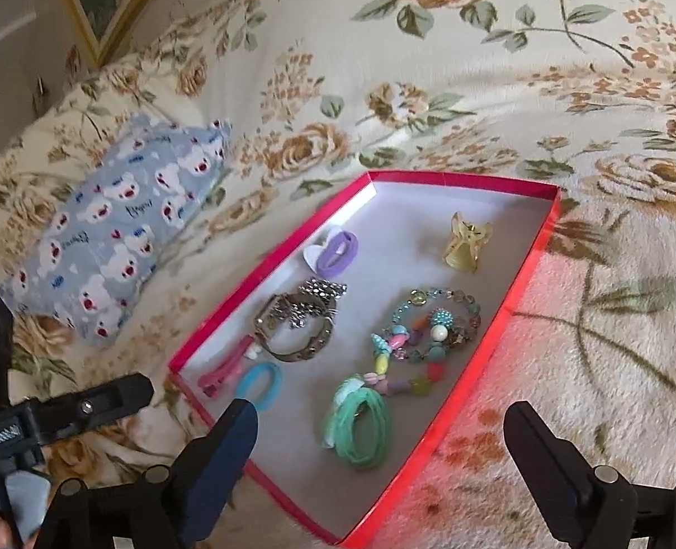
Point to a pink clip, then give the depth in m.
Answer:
[223,375], 0.244 m

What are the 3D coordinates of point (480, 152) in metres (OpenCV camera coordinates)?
(0.160, -0.145, 0.358)

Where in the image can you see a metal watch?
(296, 325)

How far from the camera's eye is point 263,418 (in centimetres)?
20.7

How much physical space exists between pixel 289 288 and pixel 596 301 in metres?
0.25

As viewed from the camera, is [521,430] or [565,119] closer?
[521,430]

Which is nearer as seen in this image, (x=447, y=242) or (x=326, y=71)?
(x=447, y=242)

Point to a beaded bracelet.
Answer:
[421, 334]

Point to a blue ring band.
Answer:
(258, 381)

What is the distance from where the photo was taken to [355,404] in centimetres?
17.4

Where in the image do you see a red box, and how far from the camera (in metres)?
(530, 255), 0.184 metres

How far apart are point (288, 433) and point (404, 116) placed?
0.47 meters

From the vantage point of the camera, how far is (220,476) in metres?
0.08

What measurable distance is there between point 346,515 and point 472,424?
77 mm

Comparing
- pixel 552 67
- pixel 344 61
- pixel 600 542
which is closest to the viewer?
pixel 600 542

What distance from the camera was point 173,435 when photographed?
248mm

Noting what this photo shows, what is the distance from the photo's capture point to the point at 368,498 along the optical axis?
14.0 centimetres

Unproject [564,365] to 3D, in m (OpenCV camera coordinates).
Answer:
(0.115, 0.045, 0.143)

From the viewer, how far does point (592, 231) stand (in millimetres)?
201

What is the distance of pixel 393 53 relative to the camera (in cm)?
44.9

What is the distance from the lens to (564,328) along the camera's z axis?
0.523 ft

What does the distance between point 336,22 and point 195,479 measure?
61.2cm

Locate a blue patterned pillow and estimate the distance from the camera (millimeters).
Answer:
(114,244), 519 millimeters
